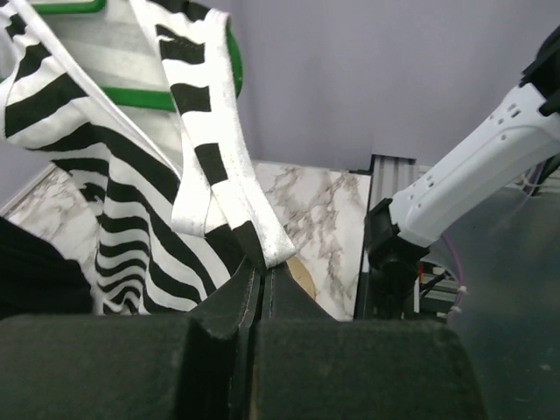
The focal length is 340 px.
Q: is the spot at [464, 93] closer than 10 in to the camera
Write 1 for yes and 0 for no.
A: 0
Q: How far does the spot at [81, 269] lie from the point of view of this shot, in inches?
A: About 21.2 in
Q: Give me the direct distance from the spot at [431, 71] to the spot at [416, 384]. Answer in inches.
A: About 26.4 in
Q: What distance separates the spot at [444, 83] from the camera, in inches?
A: About 23.7 in
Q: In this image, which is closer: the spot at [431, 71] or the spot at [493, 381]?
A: The spot at [493, 381]
